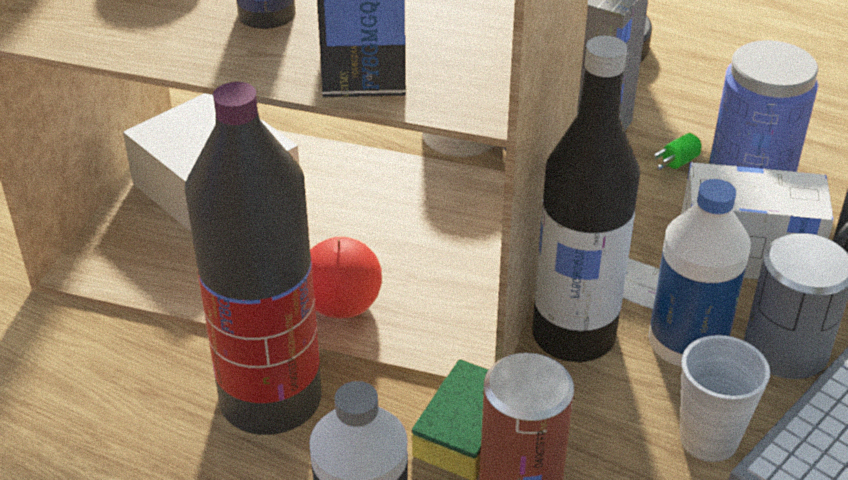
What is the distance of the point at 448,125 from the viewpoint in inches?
35.67

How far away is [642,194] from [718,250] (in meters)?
0.268

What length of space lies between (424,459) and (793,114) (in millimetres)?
503

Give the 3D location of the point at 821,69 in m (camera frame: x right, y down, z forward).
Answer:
(0.461, -0.198, 1.446)

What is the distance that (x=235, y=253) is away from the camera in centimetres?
90.1

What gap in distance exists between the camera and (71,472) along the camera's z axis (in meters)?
1.004

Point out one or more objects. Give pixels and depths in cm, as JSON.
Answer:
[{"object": "can", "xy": [798, 304], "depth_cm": 102.0}]

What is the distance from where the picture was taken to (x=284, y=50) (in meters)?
0.981

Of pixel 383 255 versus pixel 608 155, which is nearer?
pixel 608 155

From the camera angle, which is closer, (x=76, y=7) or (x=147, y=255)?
(x=76, y=7)

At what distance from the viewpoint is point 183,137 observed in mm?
1223

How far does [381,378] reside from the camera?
108.1cm

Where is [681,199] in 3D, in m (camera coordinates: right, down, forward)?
(0.262, -0.041, 1.267)

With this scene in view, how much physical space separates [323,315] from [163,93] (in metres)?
0.362

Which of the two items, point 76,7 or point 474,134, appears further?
point 76,7

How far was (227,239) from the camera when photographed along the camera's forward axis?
893 millimetres

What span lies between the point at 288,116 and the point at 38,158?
0.329 m

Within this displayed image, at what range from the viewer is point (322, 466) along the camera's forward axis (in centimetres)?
87.2
